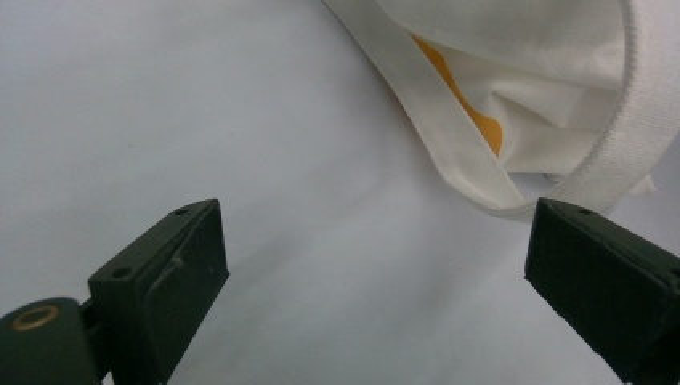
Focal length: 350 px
Tell me how far into the scene the spot at 185,137 sits, measured from the camera. Answer in cm. About 15.0 centimeters.
distance from camera to the bag strap @ 481,182? Answer in cm. About 14.1 centimeters.
How far off is the spot at 241,231 from whoever took this picture? Answer in cm. About 14.5 centimeters.
What is the depth value of the spot at 177,348? Answer in cm. About 7.1 centimeters.
